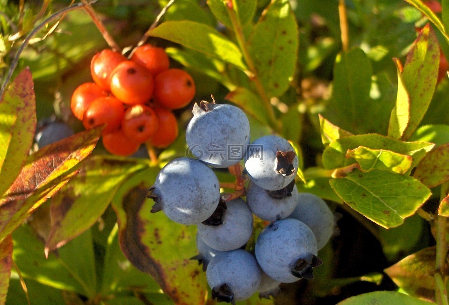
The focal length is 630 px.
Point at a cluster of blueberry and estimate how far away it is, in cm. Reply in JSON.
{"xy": [236, 213], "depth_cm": 8.7}
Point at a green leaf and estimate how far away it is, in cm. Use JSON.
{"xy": [420, 76], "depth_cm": 9.3}
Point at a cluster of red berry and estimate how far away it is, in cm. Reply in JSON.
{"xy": [133, 98], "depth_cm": 10.9}
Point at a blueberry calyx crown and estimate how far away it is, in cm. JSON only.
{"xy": [306, 267], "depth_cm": 8.5}
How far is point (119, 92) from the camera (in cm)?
10.8
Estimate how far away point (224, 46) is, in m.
0.113
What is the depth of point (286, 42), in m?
0.115
